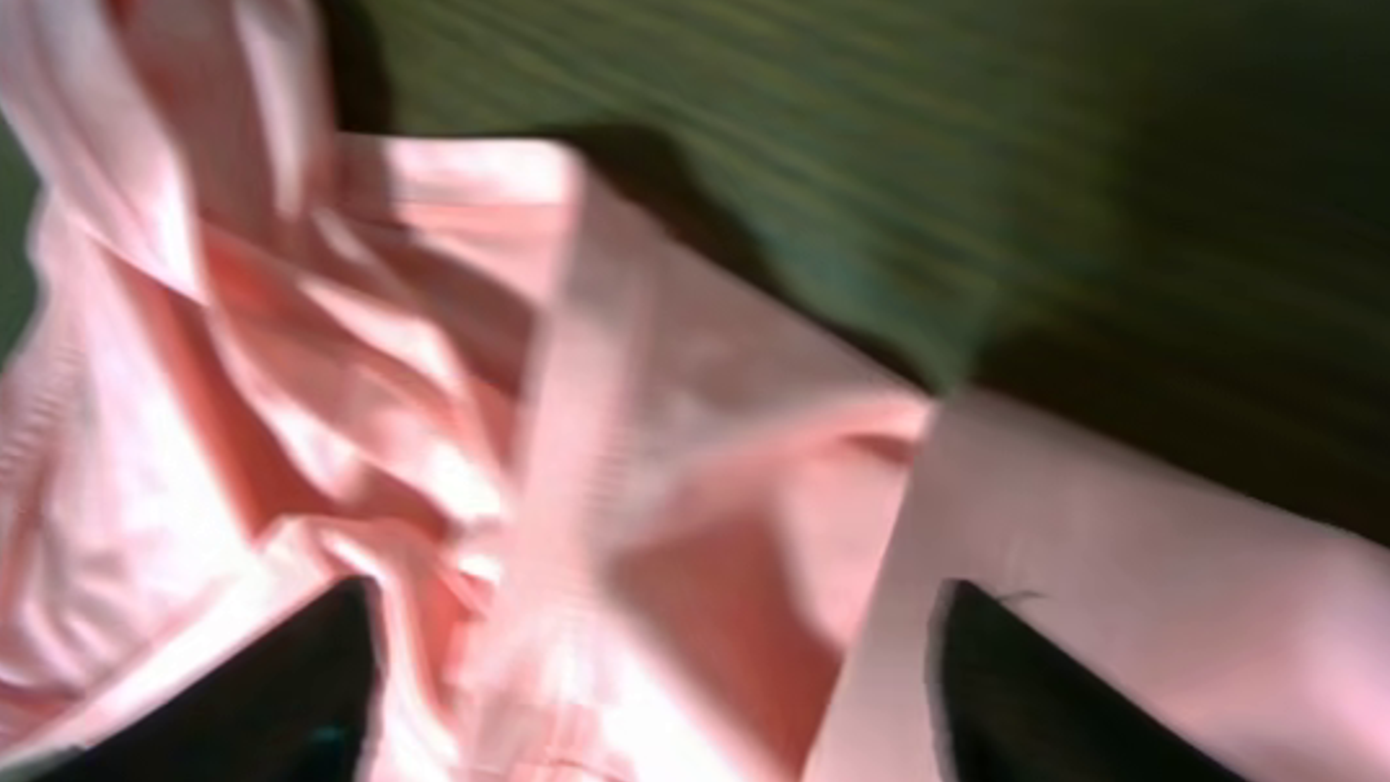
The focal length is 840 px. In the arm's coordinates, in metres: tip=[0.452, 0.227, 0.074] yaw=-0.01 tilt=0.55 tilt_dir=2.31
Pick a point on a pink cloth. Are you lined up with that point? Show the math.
Pink cloth: at (386, 368)
Going straight down, the gripper lands at: (797, 516)
Error right in the picture ≈ -0.093 m
Error up in the picture ≈ 0.024 m
Picture right, in the arm's axes = (cos(yaw), sin(yaw)) = (cos(-0.01), sin(-0.01)) = (1.000, -0.010)
Picture up, in the arm's axes = (-sin(yaw), cos(yaw)) = (0.010, 1.000)
Move = error right × picture right + error up × picture up = -0.093 × (1.000, -0.010) + 0.024 × (0.010, 1.000) = (-0.093, 0.025) m
Target = tip + move = (0.452, 0.227) + (-0.093, 0.025) = (0.359, 0.252) m
Length of the move = √((-0.093)² + 0.025²) = 0.096 m
Lined up (within 0.02 m)? 0.096 ≥ 0.02, so no
